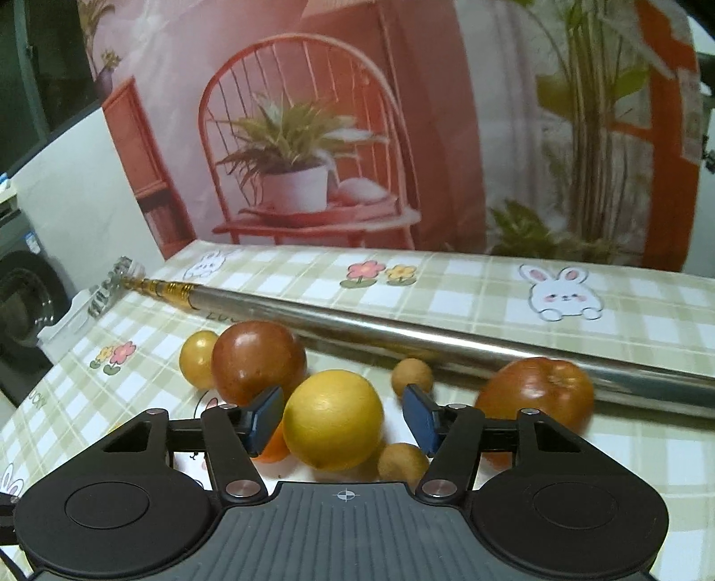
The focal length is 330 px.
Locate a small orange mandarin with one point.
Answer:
(272, 442)

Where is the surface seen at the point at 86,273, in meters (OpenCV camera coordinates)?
(-1.165, -0.174, 1.175)

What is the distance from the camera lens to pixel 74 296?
1098 mm

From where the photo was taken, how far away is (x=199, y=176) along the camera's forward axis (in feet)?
2.13

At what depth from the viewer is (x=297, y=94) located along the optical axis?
46.7 cm

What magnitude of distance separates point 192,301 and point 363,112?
1.233 ft

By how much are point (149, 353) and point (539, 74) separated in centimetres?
61.6

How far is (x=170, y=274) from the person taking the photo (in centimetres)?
49.9

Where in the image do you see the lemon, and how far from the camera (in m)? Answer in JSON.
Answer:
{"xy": [333, 419], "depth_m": 0.164}

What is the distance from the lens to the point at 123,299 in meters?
0.47

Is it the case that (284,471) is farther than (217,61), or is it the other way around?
(217,61)

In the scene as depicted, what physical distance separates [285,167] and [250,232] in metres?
0.19

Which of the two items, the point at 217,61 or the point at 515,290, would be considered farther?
the point at 217,61

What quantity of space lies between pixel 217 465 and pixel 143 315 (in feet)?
1.39

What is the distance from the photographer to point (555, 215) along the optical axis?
17.14 inches

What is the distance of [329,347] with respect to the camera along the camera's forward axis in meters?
0.28

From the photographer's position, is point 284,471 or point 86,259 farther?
point 86,259

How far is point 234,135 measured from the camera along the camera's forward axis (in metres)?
0.56

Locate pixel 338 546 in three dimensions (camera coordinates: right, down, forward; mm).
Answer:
(-1, 37, 43)
